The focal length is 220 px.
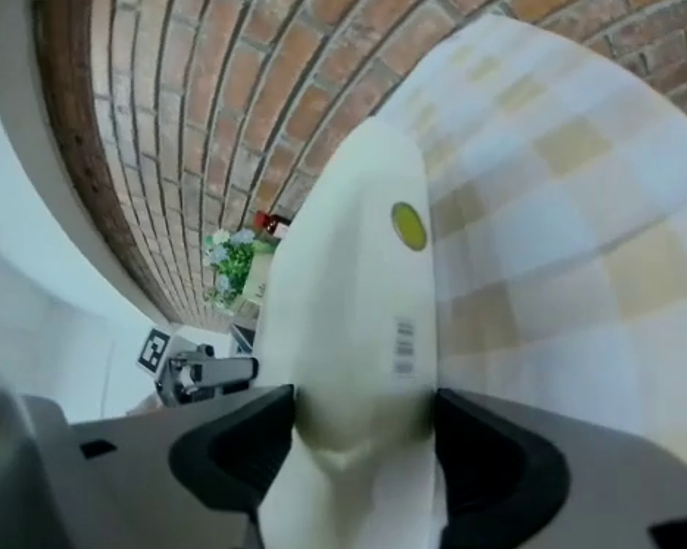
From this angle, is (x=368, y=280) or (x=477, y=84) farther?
(x=477, y=84)

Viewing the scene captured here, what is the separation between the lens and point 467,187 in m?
0.129

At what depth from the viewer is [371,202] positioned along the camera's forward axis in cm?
10.5

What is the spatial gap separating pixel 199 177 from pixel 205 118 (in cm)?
15.8

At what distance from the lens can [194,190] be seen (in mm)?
480

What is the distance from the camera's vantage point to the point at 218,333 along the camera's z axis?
245.1cm

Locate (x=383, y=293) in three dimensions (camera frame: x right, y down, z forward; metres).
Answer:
(0.017, 0.008, 0.091)

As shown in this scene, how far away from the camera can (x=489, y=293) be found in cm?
9.9

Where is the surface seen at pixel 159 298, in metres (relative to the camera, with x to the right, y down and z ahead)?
(-1.341, 0.165, 1.377)

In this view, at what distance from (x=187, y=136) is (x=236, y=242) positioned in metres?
0.235

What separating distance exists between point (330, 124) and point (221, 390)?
41.3 centimetres

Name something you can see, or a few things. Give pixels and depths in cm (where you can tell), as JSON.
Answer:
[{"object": "folder", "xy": [352, 300], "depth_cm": 9.0}, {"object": "yellow round sticker", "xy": [406, 227]}]

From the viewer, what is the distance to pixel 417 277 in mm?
99

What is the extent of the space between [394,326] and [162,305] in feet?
7.019

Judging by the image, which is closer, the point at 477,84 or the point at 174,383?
the point at 477,84

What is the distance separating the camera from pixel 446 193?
144mm

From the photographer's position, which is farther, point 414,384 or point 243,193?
point 243,193

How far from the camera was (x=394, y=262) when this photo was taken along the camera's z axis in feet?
0.320
